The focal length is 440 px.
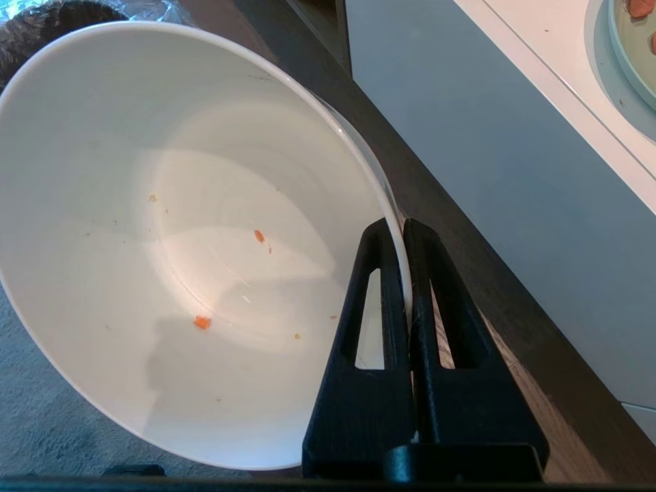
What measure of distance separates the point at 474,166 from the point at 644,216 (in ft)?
0.70

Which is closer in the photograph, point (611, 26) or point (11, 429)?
point (611, 26)

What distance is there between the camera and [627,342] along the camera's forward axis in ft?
1.36

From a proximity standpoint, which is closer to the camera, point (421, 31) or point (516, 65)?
point (516, 65)

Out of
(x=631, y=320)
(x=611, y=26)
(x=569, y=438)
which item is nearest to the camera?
(x=611, y=26)

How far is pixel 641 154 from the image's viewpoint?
290mm

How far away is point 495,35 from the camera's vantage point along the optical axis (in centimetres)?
32.7

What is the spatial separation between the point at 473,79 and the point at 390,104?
0.745 feet

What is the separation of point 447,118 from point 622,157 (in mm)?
209

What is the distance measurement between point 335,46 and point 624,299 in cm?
51.9

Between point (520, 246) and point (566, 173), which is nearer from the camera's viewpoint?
point (566, 173)

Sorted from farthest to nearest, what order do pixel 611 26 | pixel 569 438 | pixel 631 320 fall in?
pixel 569 438 > pixel 631 320 > pixel 611 26

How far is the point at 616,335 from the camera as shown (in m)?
0.43

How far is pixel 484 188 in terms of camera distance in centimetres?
49.3

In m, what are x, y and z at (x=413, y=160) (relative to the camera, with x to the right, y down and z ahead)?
(0.147, -0.145, 0.745)

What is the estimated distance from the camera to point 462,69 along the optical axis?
1.266ft

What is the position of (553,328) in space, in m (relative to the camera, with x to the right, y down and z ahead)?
(0.347, 0.126, 0.648)

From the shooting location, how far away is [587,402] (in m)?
0.62

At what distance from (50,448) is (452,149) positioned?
28.16 inches

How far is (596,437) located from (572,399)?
6.0 cm

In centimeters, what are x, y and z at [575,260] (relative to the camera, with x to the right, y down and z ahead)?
(24.2, 1.4, 41.1)

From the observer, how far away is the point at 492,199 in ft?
1.63

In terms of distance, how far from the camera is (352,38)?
570 millimetres
